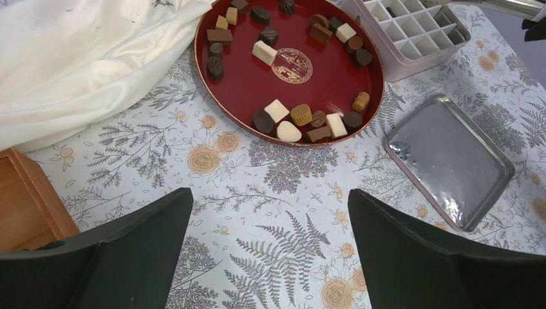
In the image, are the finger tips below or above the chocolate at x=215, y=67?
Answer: below
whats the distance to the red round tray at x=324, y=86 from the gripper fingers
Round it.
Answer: 33 cm
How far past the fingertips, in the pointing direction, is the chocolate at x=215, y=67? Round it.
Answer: 27 cm
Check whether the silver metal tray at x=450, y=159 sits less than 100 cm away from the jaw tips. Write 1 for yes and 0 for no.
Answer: 1
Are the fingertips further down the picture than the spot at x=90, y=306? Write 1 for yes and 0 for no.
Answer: 0
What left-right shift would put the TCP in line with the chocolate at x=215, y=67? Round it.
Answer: 8 cm left
